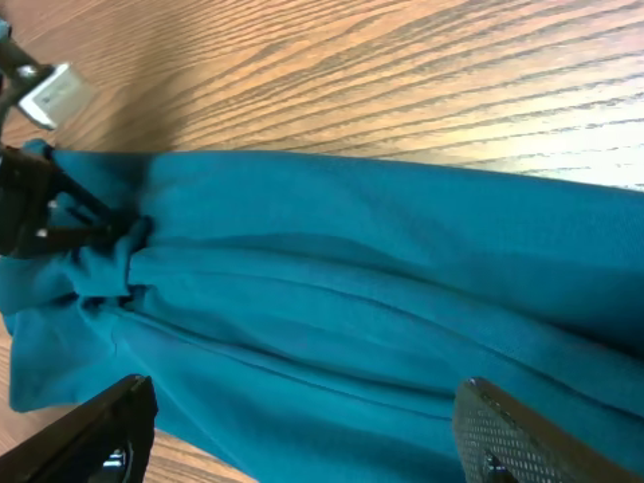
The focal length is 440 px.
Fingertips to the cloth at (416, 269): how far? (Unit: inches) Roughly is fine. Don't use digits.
five inches
